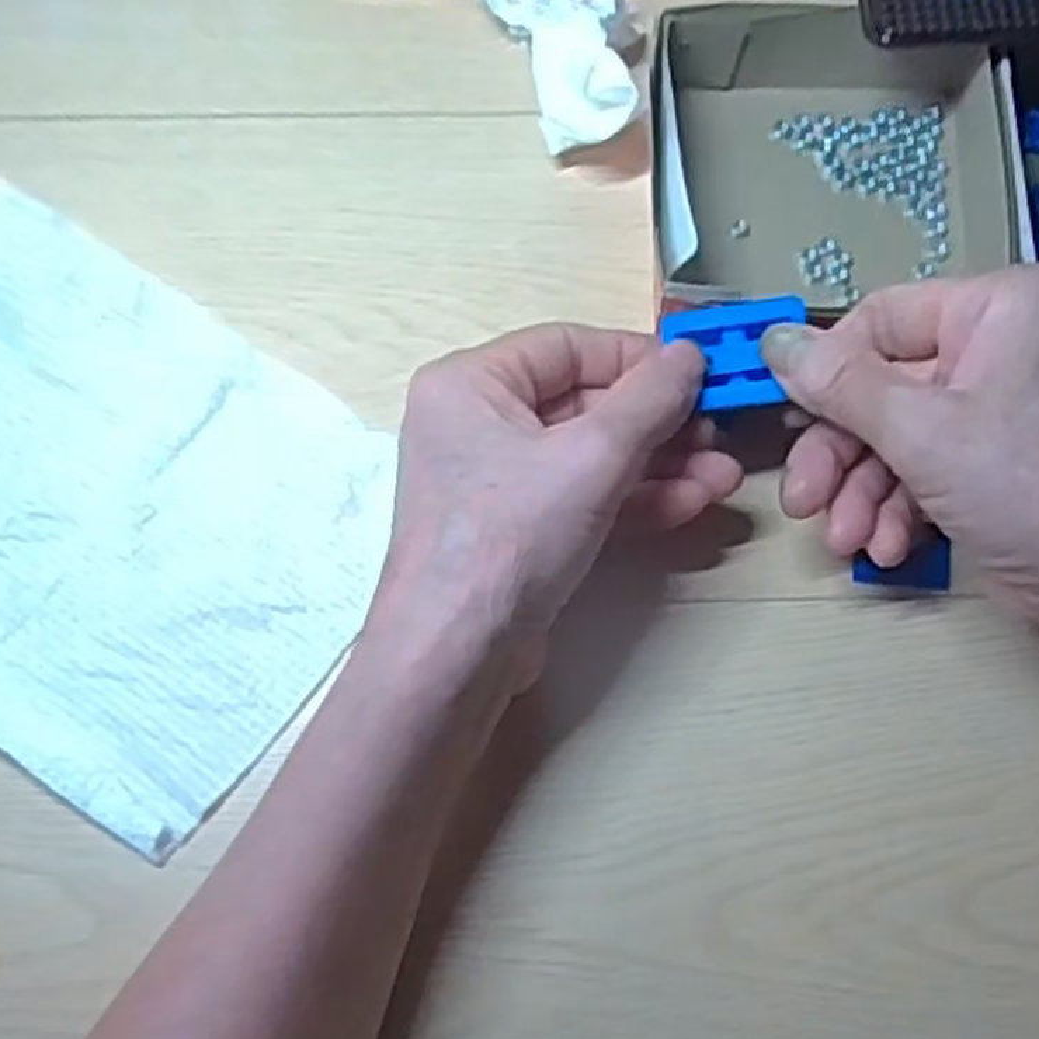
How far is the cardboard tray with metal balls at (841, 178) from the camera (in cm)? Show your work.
Edge pixels: (652, 158), (1022, 158)
Actual span ≈ 13.2 cm
Span in the image = 1022 − 652 = 370 px
Focal length ≈ 1120 px
Depth = focal length × actual span / span in the image = 1120 × 13.2 / 370 = 40.0 cm
